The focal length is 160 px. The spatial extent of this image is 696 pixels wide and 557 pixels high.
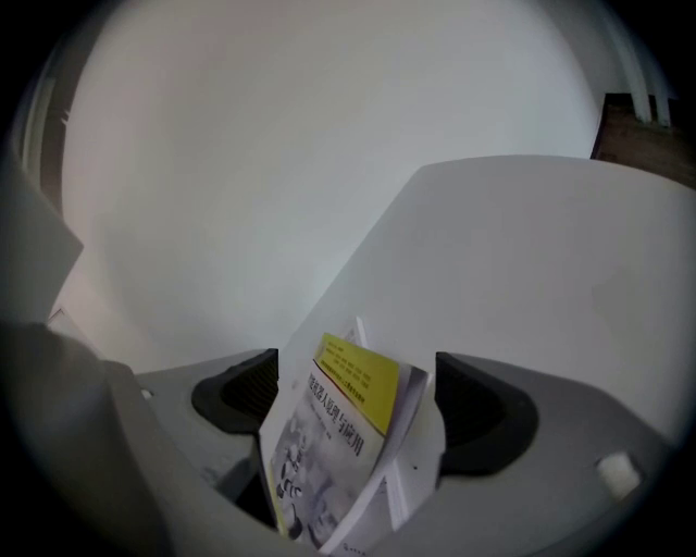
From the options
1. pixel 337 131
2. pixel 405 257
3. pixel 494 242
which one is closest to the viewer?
pixel 494 242

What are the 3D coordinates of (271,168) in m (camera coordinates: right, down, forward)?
(-0.172, -0.228, 0.296)

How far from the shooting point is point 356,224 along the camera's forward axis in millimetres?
375

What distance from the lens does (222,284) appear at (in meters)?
0.432

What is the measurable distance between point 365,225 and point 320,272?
0.171 metres

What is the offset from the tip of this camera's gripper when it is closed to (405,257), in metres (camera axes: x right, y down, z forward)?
(0.082, -0.078, 0.120)

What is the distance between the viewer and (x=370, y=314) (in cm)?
23.5

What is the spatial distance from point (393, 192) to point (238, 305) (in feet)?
1.845

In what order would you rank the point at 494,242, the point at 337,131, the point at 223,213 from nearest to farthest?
the point at 494,242 < the point at 337,131 < the point at 223,213

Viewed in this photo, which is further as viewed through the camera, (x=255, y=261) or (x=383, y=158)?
(x=255, y=261)

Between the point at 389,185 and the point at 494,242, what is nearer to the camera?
the point at 494,242

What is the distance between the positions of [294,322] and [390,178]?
0.508 meters

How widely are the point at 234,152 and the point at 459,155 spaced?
0.508 meters

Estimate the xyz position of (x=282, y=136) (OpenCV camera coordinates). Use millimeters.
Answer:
(-143, -284, 264)

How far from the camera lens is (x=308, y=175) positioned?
31.2 centimetres

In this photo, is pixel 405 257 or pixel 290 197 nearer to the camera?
pixel 405 257

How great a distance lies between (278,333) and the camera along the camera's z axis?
21.73 inches

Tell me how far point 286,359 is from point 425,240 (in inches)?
21.82

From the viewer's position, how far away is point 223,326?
525 millimetres

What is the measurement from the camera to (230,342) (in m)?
0.570

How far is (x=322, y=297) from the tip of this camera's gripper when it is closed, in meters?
0.368

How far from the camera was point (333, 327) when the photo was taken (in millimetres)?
314

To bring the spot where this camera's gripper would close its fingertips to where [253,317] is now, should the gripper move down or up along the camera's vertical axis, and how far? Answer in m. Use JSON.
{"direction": "down", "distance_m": 0.092}

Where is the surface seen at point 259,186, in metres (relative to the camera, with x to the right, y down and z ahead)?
(-0.206, -0.196, 0.313)

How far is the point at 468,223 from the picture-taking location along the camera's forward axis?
158 millimetres

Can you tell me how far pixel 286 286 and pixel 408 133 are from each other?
1.589ft

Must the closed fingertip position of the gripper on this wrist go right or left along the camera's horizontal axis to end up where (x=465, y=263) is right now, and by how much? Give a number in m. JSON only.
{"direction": "right", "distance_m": 0.118}
